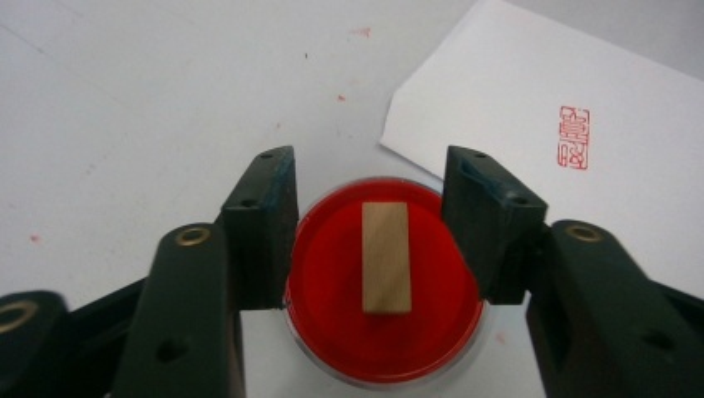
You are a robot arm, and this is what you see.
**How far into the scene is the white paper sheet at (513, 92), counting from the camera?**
0.174 m.

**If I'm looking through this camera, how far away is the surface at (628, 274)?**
0.063 m.

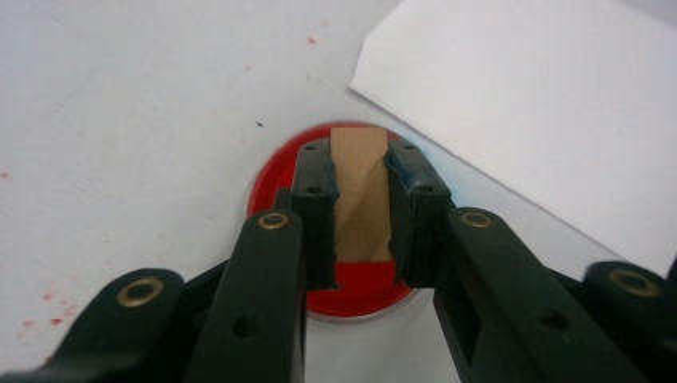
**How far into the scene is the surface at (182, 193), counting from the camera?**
0.153 m.

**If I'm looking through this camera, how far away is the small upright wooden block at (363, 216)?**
0.100 m.

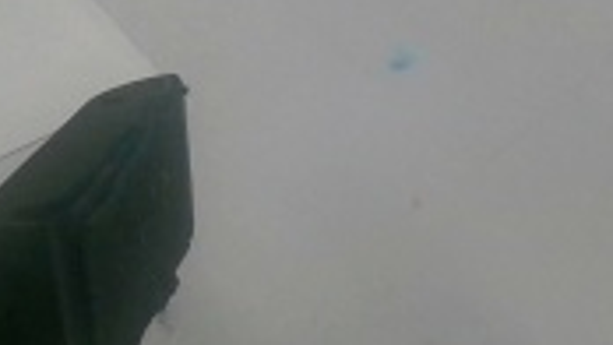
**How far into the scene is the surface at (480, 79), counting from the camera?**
0.261 m.

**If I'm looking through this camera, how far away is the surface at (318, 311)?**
0.190 m.

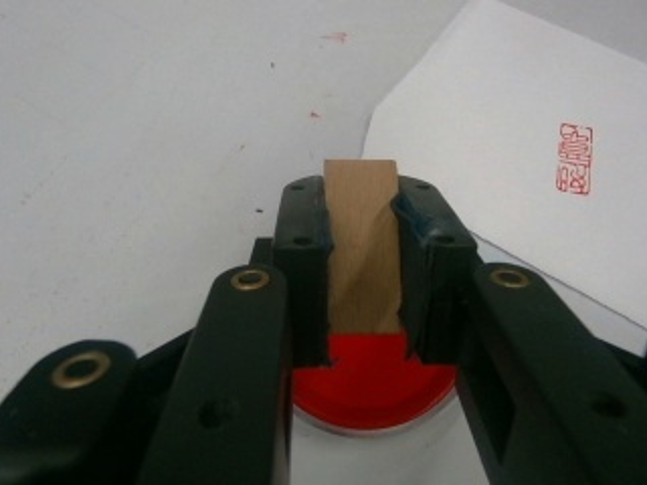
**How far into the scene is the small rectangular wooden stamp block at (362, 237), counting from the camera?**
0.099 m.

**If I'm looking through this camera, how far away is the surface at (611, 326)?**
0.156 m.

